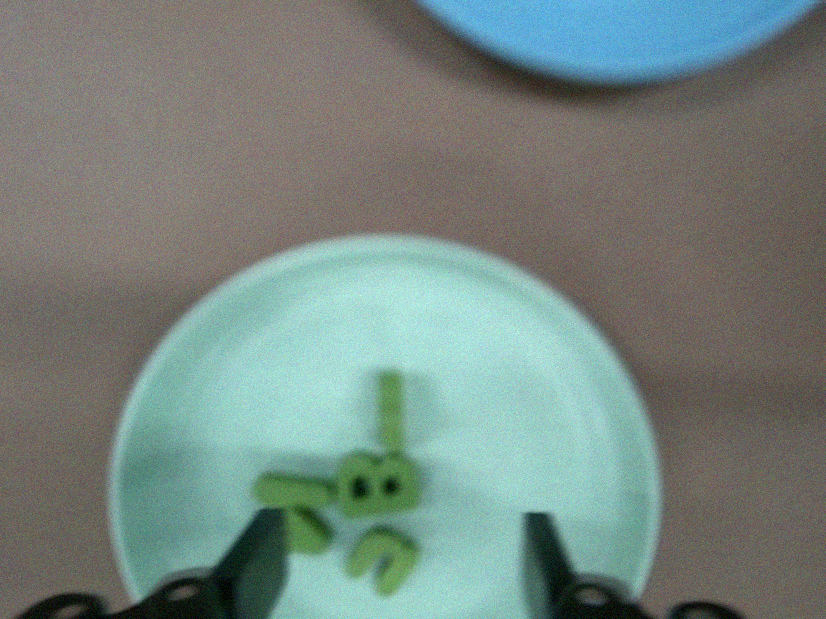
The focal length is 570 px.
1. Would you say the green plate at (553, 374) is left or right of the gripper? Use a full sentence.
Relative to the gripper, the green plate at (553, 374) is on the right.
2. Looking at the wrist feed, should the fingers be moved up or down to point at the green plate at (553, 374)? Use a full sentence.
Pointing the TCP at the green plate at (553, 374) means moving it in the image up.
